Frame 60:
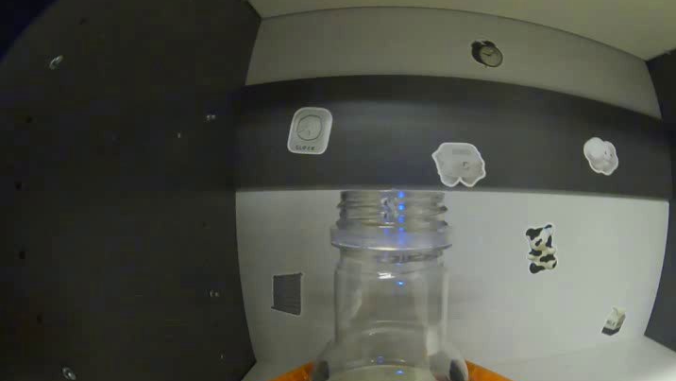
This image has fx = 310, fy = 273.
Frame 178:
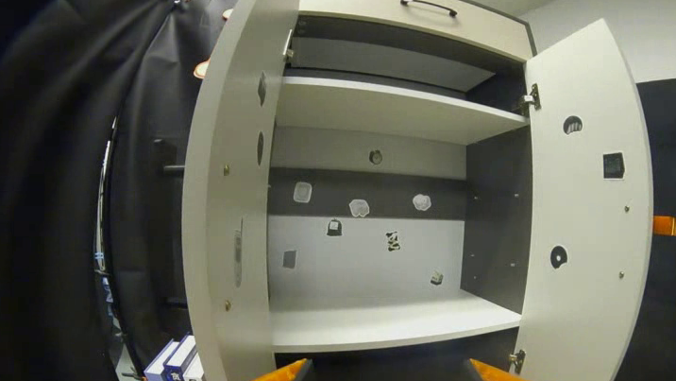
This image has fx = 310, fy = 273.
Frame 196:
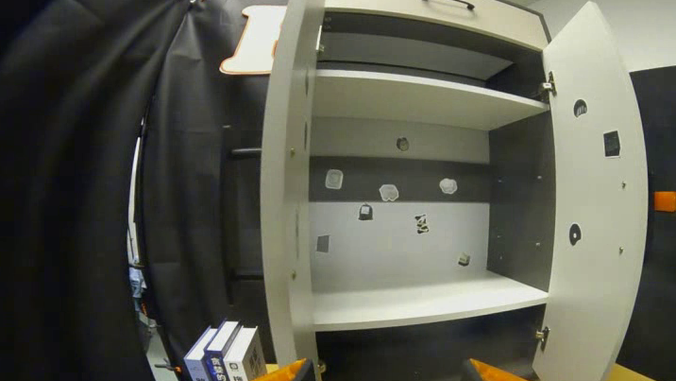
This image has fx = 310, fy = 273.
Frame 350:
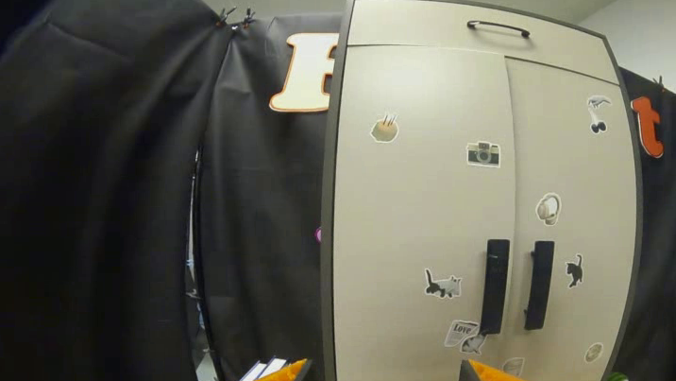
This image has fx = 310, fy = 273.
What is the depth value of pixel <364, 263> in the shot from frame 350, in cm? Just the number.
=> 38.1
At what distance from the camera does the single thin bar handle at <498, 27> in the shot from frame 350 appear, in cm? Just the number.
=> 39.3
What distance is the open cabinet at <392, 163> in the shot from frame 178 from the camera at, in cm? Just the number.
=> 70.6
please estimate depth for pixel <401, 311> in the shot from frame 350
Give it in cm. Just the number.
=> 36.3
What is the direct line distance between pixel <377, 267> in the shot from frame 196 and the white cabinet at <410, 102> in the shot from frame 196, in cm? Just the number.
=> 43.5
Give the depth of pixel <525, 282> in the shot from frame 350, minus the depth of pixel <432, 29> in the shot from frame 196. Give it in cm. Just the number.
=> -17.2
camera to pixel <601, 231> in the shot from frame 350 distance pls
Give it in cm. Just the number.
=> 30.8
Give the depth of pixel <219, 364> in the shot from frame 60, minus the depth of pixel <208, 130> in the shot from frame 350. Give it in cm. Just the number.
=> -57.7
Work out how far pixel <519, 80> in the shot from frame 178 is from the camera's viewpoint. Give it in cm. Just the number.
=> 50.7
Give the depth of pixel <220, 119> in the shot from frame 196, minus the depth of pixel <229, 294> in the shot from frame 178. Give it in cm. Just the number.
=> 55.5
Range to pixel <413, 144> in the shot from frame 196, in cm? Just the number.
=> 72.1
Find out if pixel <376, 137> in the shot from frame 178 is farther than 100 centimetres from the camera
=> nope
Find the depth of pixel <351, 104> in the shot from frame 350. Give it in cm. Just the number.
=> 41.4
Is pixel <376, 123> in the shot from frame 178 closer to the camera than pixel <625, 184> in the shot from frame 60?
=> nope
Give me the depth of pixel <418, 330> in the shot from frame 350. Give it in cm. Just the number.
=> 35.5
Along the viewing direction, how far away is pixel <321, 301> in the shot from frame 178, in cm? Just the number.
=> 60.0
